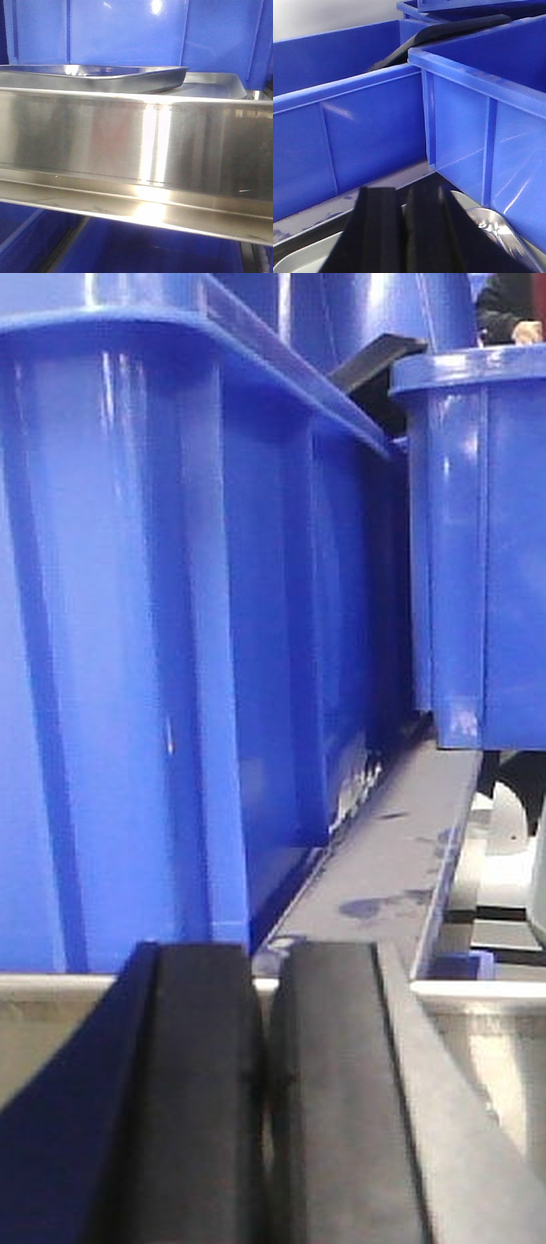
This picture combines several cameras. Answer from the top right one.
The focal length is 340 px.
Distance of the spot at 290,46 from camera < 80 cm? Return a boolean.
True
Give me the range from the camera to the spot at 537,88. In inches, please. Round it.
23 in.
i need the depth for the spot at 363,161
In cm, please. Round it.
47 cm.
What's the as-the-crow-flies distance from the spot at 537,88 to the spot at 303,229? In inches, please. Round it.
17 in.
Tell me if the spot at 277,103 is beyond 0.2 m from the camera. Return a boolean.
True
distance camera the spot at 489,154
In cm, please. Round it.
37 cm.
